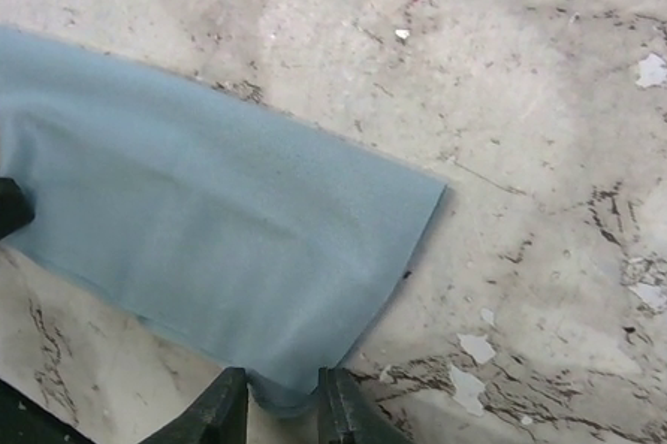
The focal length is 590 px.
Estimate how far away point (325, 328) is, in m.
0.15
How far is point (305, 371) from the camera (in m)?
0.15
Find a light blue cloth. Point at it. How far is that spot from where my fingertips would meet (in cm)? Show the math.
Where the fingertips would meet: at (282, 380), depth ≈ 14.9 cm
Light blue cloth: at (254, 236), depth ≈ 15.4 cm
Ahead = object depth - fingertip depth = 15.4 - 14.9 = 0.5 cm
Right of the fingertips ≈ -0.7 cm
Down from the fingertips ≈ -3.7 cm
Distance = √(ahead² + right² + down²) = √(0.5² + (-0.7)² + (-3.7)²) = 3.8 cm
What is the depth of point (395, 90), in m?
0.14
